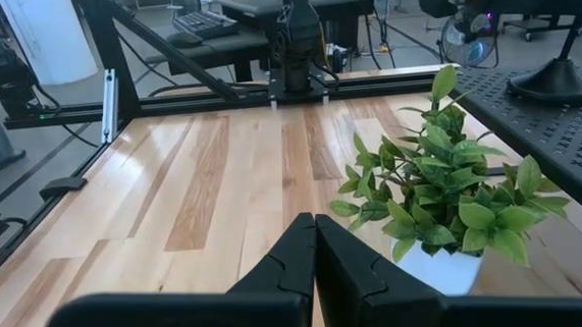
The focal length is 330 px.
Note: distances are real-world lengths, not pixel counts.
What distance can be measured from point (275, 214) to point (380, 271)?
331 mm

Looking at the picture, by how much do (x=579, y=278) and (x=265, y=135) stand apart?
430 mm

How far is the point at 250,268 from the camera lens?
0.33m

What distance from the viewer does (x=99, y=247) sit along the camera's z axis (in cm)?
36.3

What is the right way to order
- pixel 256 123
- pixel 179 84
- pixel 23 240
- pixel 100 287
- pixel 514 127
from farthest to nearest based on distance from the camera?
pixel 179 84, pixel 256 123, pixel 23 240, pixel 100 287, pixel 514 127

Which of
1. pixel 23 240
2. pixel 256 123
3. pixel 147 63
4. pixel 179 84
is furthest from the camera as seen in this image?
pixel 179 84

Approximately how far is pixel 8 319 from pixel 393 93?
2.211ft

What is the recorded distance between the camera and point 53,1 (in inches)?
121.92

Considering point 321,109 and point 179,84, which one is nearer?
point 321,109

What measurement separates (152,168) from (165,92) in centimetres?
32.8

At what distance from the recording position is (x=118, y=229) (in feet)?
1.27

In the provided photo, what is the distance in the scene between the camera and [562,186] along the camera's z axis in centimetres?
20.3

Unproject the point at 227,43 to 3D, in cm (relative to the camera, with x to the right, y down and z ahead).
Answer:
(-17.8, -33.8, 93.5)

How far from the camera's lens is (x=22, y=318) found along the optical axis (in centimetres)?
29.0

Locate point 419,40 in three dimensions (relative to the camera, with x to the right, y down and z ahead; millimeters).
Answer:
(1542, -1482, 4056)

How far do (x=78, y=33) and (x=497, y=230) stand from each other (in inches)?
158.69

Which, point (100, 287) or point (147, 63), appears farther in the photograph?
point (147, 63)

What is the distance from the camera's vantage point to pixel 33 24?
3.15 m

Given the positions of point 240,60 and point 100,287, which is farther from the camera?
point 240,60

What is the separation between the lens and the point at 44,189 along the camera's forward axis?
0.46 m

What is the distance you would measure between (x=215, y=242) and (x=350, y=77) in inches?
20.24

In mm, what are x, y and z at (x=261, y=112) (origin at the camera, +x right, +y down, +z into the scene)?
(-58, -100, 655)

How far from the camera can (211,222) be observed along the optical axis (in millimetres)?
387
